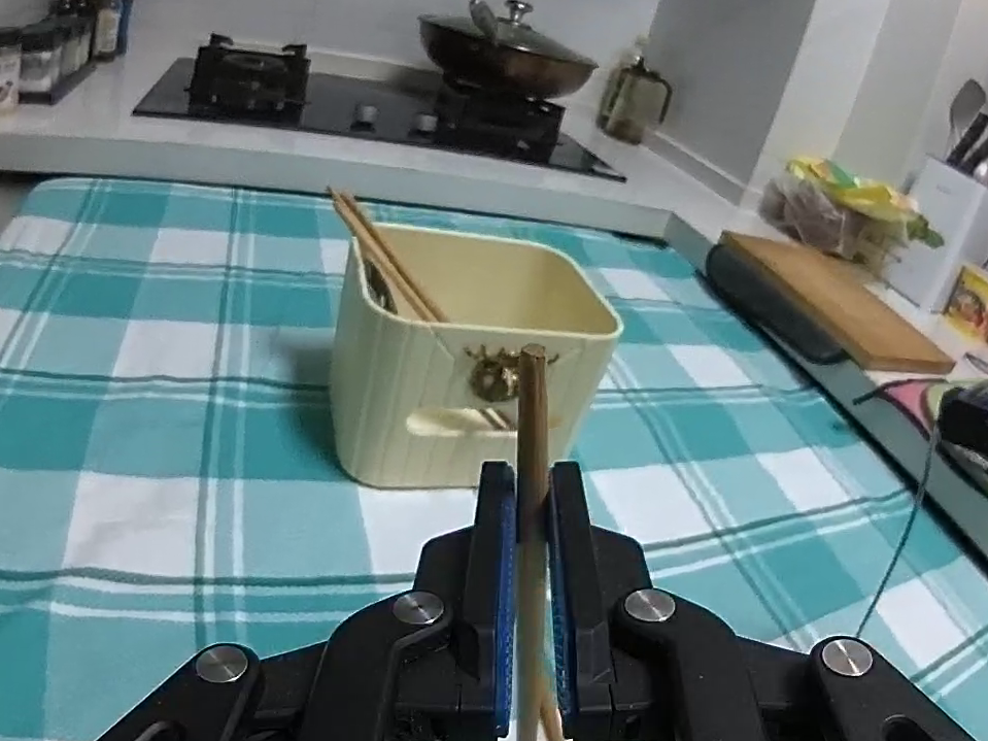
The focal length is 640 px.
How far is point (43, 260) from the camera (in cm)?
46.0
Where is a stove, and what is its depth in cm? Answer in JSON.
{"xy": [240, 86], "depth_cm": 82.2}
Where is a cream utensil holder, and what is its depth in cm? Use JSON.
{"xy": [412, 388], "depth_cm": 34.7}
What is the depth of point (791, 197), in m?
1.026
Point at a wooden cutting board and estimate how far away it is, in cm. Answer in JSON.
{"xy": [818, 281], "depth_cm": 78.2}
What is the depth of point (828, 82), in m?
1.025
